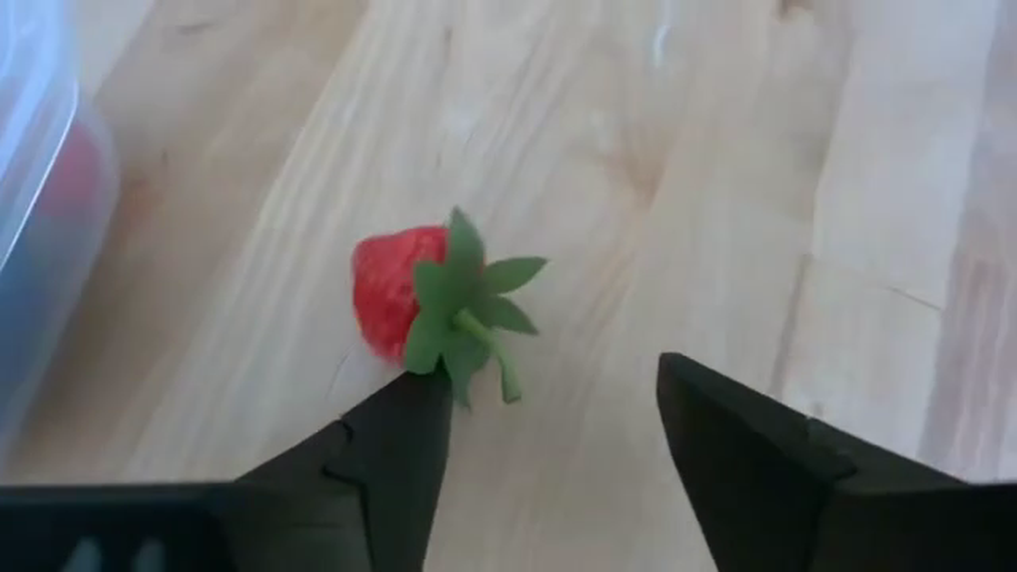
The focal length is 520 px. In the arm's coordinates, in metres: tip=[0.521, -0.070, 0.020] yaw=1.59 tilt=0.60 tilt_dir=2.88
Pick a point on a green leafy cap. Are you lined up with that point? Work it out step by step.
Green leafy cap: pixel (452, 289)
Going straight down, the gripper lands at: (540, 384)
Offset right in the image ≈ -0.024 m
Offset up in the image ≈ 0.018 m
Image right, in the arm's axes = (cos(yaw), sin(yaw)) = (cos(1.59), sin(1.59)) = (-0.019, 1.000)
Image up, in the arm's axes = (-sin(yaw), cos(yaw)) = (-1.000, -0.019)
Move = offset right × image right + offset up × image up = -0.024 × (-0.019, 1.000) + 0.018 × (-1.000, -0.019) = (-0.018, -0.024) m
Goal = tip + move = (0.521, -0.070) + (-0.018, -0.024) = (0.503, -0.094) m
Distance to move = √((-0.018)² + (-0.024)²) = 0.030 m
Lined up (within 0.02 m)? 0.030 ≥ 0.02, so no
